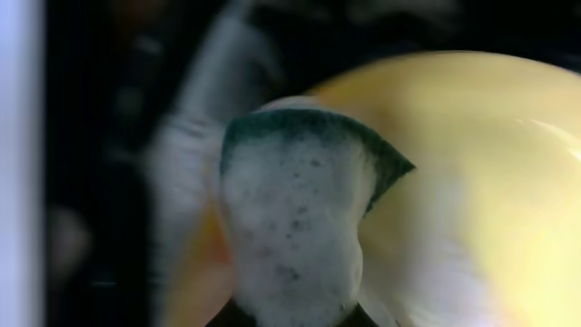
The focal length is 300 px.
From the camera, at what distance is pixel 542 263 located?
0.11m

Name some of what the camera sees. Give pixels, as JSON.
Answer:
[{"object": "sponge", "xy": [290, 228]}]

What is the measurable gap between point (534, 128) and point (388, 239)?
6.9 cm

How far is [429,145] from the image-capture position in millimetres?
112

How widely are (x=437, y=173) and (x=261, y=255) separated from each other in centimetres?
7.3

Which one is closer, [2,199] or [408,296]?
[2,199]

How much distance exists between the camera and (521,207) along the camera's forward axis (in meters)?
0.11

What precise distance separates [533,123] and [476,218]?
0.04 m

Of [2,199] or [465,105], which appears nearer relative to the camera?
[2,199]

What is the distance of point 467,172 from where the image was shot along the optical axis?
112mm

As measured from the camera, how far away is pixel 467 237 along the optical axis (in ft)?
0.36

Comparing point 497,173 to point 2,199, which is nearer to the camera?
point 2,199

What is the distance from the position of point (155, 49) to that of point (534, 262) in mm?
157

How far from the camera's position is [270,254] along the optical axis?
0.08m

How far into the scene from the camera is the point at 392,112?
0.368ft

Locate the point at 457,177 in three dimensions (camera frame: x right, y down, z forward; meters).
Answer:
(0.063, 0.005, 0.112)

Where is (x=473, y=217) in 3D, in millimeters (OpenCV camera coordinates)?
(68, 20, 111)

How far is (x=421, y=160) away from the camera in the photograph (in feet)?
0.37
